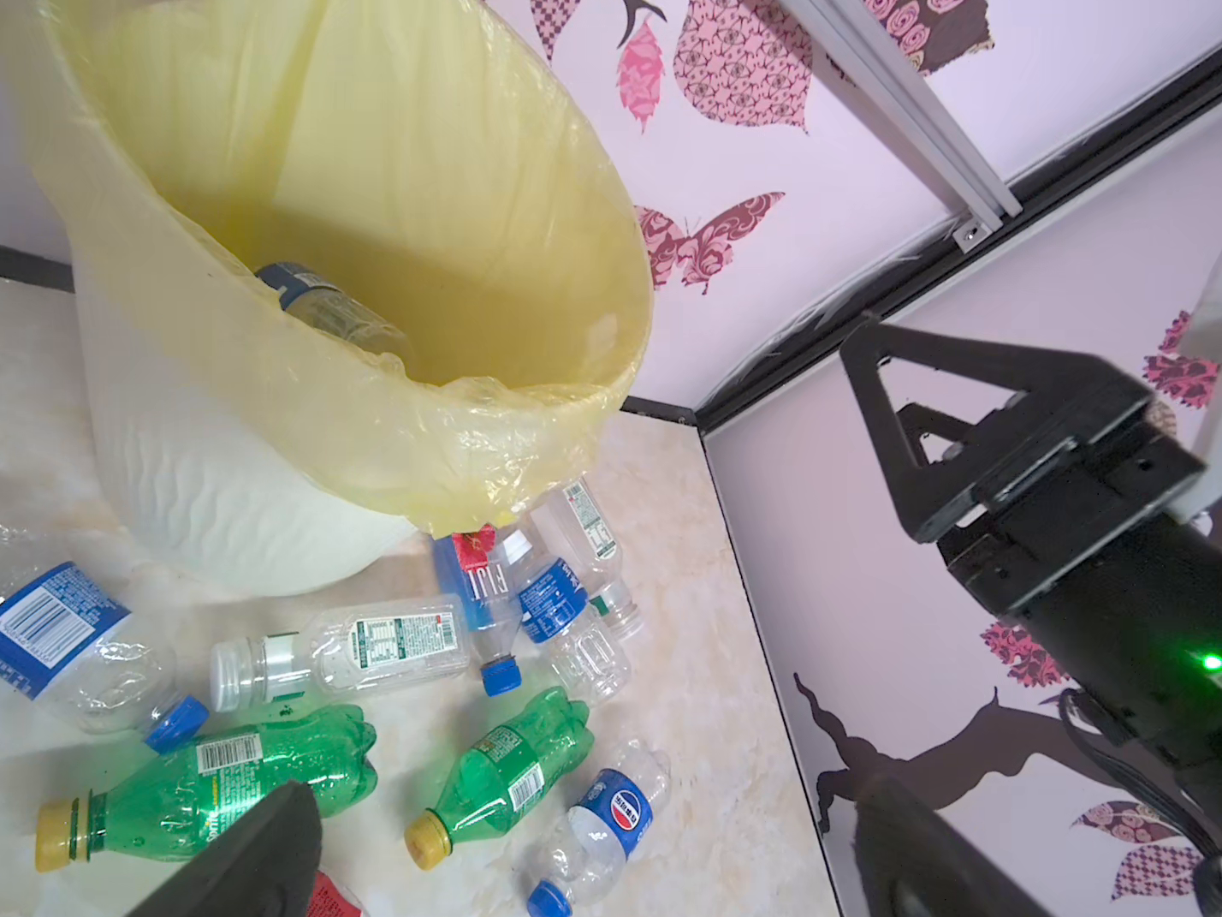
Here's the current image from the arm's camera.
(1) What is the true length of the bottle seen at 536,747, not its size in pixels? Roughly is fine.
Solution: 16 cm
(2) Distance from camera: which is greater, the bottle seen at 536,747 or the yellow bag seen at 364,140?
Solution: the bottle
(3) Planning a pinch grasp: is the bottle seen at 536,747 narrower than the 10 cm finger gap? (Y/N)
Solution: Y
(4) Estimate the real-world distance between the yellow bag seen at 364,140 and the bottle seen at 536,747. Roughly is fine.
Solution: 41 cm
